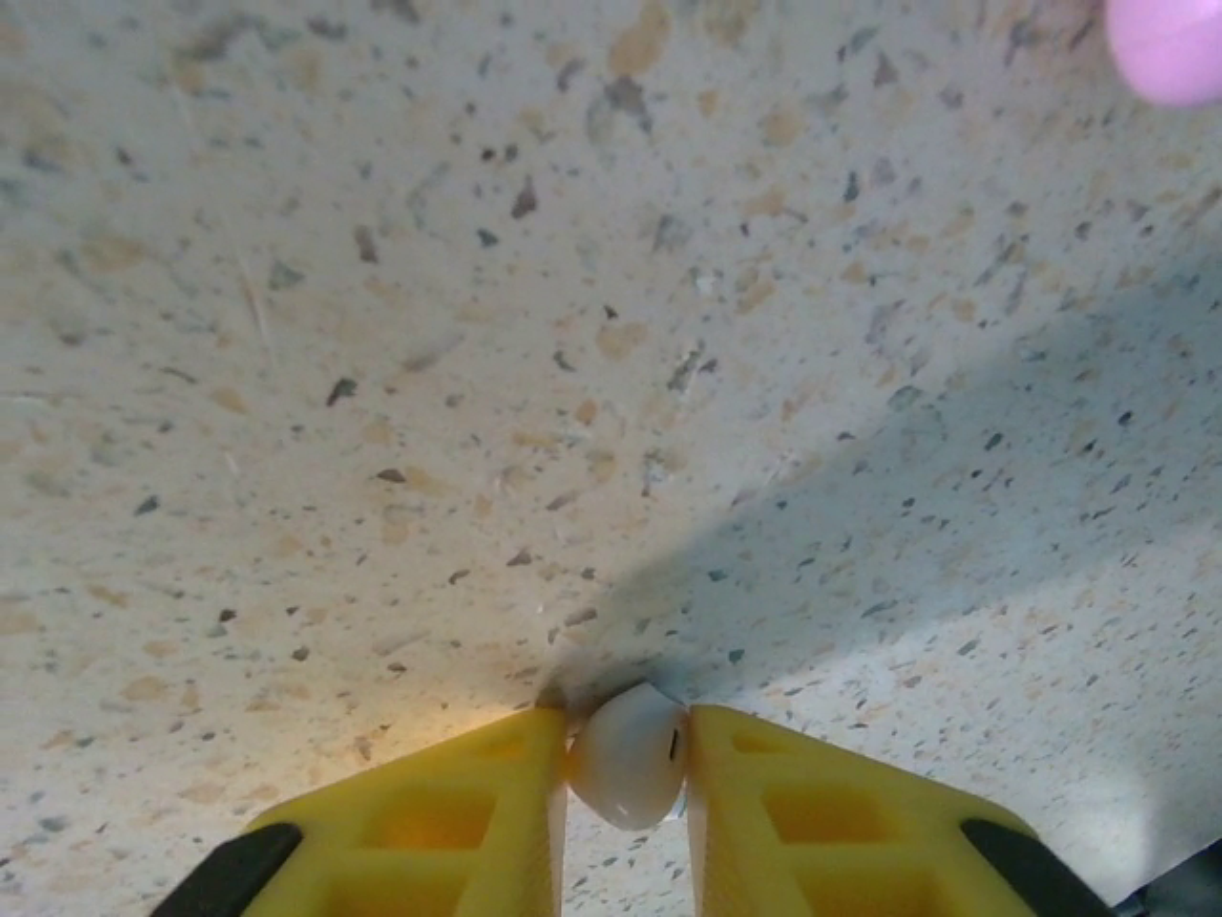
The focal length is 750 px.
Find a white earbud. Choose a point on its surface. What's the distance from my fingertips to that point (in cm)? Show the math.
Where the fingertips would meet: at (624, 744), depth: about 9.3 cm
White earbud: at (631, 753), depth: about 8.8 cm
Forward = object depth - fingertip depth = 8.8 - 9.3 = -0.5 cm
Right of the fingertips: about 0.1 cm
Down from the fingertips: about -0.1 cm
Distance = sqrt(forward^2 + right^2 + down^2) = sqrt((-0.5)^2 + 0.1^2 + (-0.1)^2) = 0.5 cm
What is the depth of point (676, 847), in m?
0.131
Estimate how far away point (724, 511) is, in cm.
7.7
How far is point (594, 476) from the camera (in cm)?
6.8
